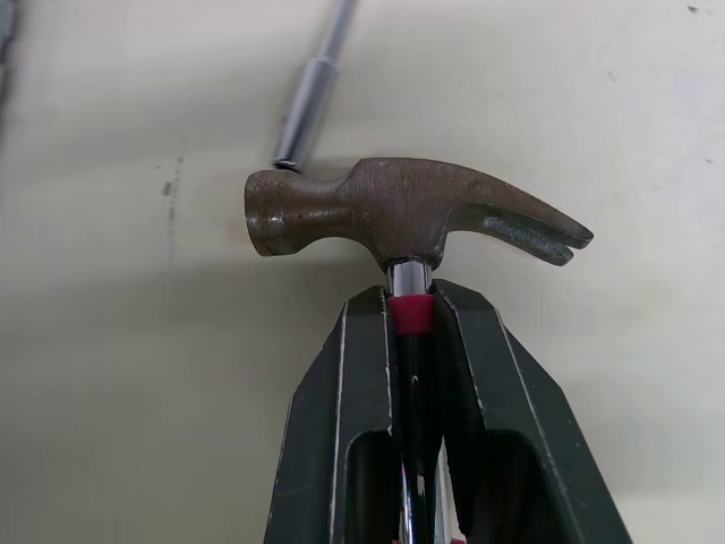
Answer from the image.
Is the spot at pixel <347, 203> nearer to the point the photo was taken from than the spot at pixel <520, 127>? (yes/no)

yes

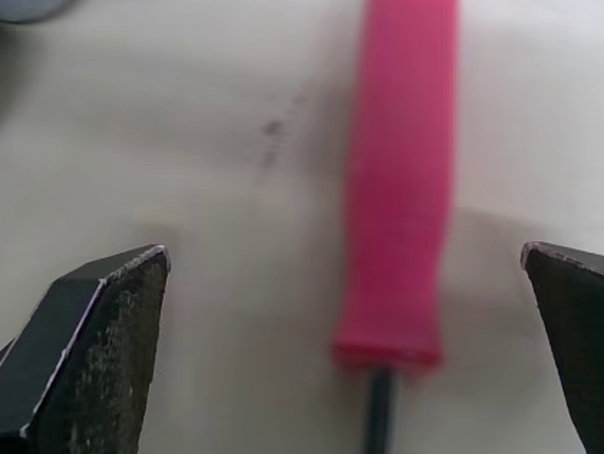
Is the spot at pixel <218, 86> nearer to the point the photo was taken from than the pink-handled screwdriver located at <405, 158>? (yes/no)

no

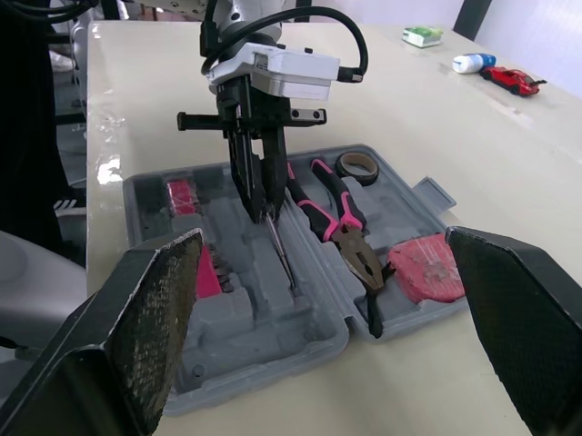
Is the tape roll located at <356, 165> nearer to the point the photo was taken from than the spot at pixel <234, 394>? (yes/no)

no

